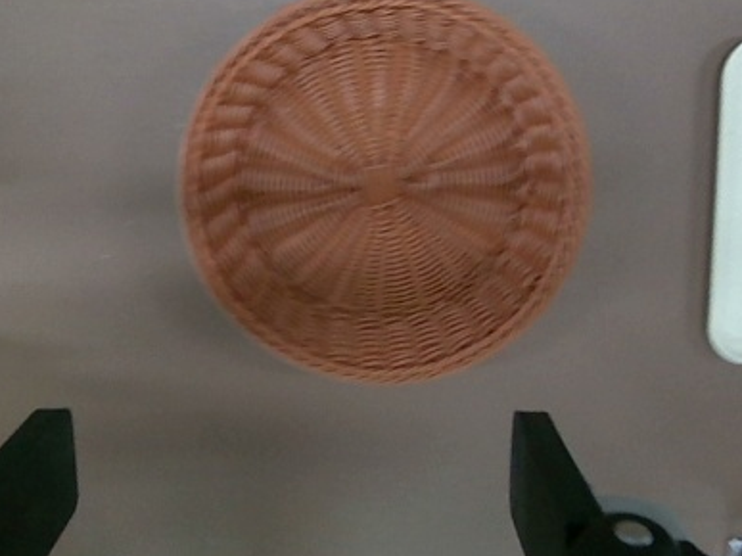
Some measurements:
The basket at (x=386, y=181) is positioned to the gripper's right.
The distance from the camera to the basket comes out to 578 mm.
